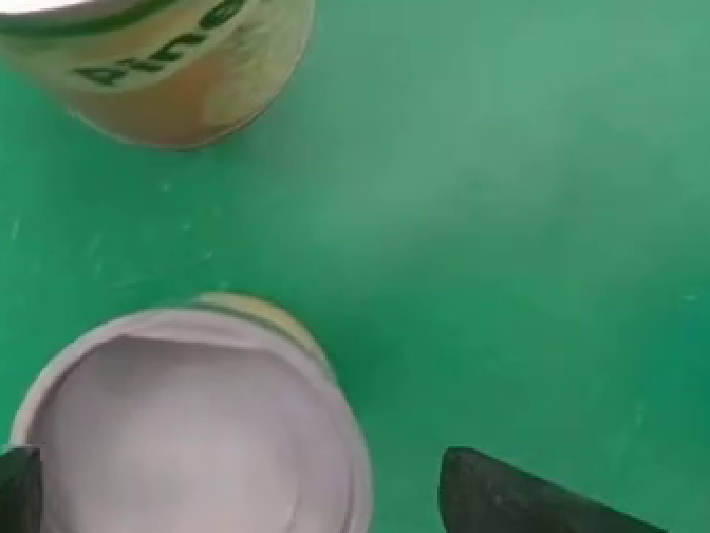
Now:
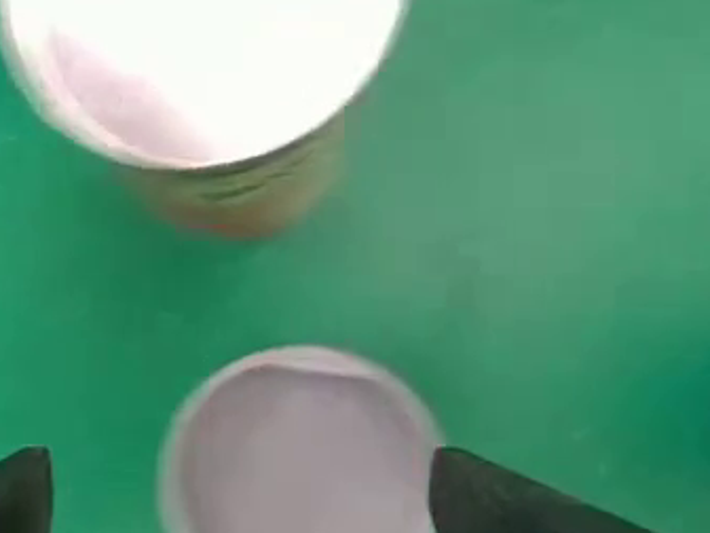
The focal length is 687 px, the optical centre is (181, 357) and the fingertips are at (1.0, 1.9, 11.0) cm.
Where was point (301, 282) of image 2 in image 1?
[261, 204]
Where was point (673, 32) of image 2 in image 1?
out of view
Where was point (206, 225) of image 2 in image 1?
[119, 123]
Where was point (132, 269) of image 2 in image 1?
[47, 189]
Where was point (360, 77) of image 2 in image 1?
out of view
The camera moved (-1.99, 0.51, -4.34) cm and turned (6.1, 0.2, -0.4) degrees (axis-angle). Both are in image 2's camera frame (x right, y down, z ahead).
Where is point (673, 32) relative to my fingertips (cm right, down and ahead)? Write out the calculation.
Same point in image 1: out of view, so can't triangulate
Depth by eye ≈ 19.2 cm
Right of the camera ≈ 14.0 cm
Down from the camera ≈ -9.2 cm
Offset = (right, down, depth) - fingertips = (14.0, -9.2, 19.2) - (1.0, 1.9, 11.0) = (13.0, -11.1, 8.2) cm
Between the fingers? no
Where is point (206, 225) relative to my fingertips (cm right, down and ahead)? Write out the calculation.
Same point in image 1: (119, 123)
Lens distortion: small
With the camera's turn undone = (119, 123) rotated by (-6.1, -0.2, 0.4) degrees = (120, 202)
Shift in x = 120 - 206 = -86 px
Pixels from centre = 120 - 181 = -61 px
Depth = (focal length · move right - pixels from centre · move ahead) / shift = (687 · (-1.99) - (-61) · (-4.34)) / (-86) = (-1367.13 - 264.74) / (-86) = -1631.87 / (-86) = 19.0 cm
Right of the camera = (x - centre x) · depth / focal length = (206 - 181) · 19.0 / 687 = 0.7 cm
Down from the camera = (y - centre y) · depth / focal length = (225 - 357) · 19.0 / 687 = -3.7 cm
Offset = (right, down, depth) - fingertips = (0.7, -3.7, 19.0) - (1.0, 1.9, 11.0) = (-0.3, -5.6, 8.0) cm
Between the fingers? no
